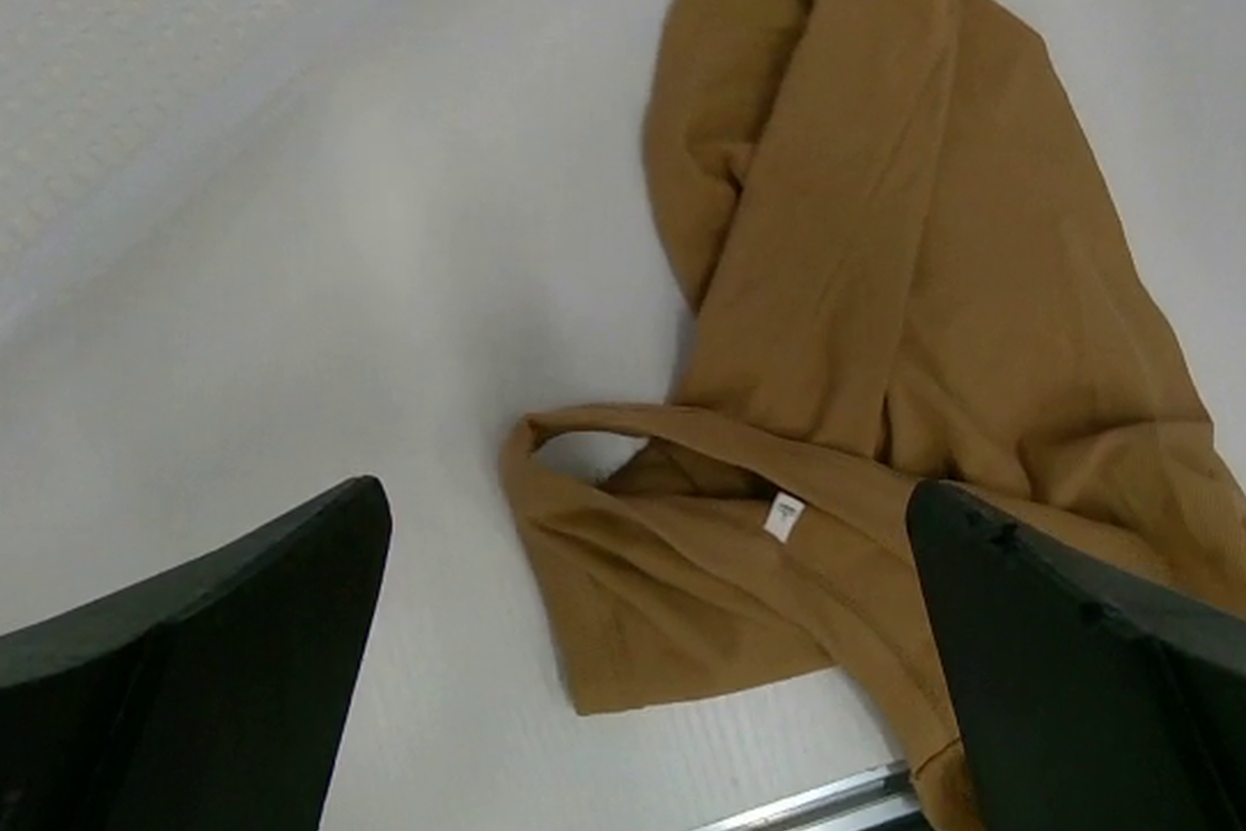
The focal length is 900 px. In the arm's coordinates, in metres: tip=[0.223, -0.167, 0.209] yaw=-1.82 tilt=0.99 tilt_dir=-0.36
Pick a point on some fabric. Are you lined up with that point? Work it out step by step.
Fabric: at (889, 226)
Where the gripper would land if it went straight down: (578, 502)
Offset right in the image ≈ 0.115 m
Offset up in the image ≈ 0.105 m
Image right, in the arm's axes = (cos(yaw), sin(yaw)) = (cos(-1.82), sin(-1.82)) = (-0.247, -0.969)
Image up, in the arm's axes = (-sin(yaw), cos(yaw)) = (0.969, -0.247)
Move = offset right * image right + offset up * image up = 0.115 * (-0.247, -0.969) + 0.105 * (0.969, -0.247) = (0.073, -0.137) m
New position = tip + move = (0.223, -0.167) + (0.073, -0.137) = (0.296, -0.304) m
Length of the move = sqrt(0.073^2 + (-0.137)^2) = 0.155 m
Lined up (within 0.02 m)? 0.155 >= 0.02, so no
